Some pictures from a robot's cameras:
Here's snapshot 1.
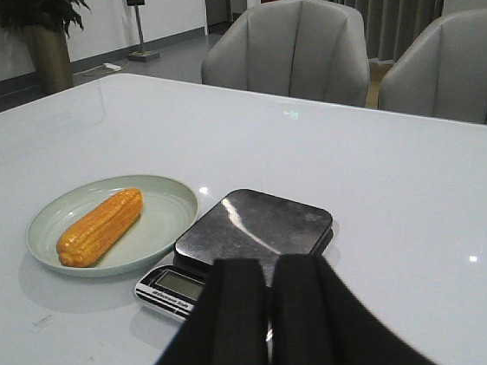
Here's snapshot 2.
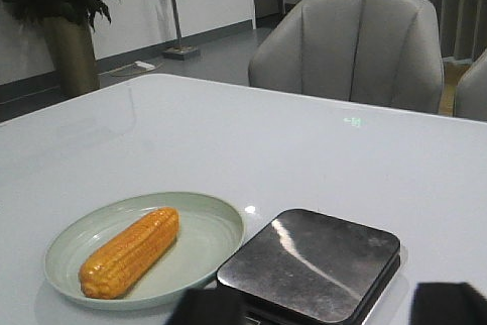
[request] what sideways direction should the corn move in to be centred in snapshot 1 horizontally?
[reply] Right
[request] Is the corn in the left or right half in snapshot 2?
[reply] Left
